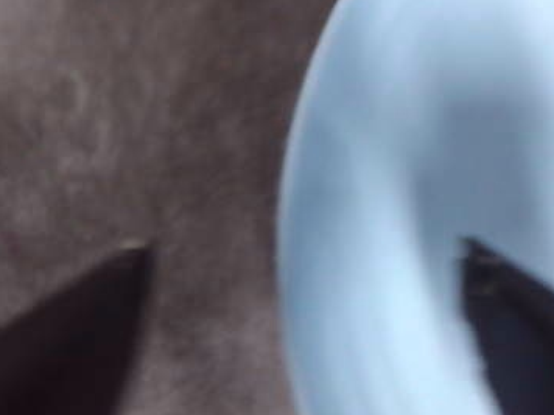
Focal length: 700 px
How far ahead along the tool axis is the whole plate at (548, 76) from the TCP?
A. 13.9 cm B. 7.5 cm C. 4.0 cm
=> C.
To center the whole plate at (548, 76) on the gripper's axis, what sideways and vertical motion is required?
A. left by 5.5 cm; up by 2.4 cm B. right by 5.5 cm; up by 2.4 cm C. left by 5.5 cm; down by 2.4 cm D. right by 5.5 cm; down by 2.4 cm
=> B.
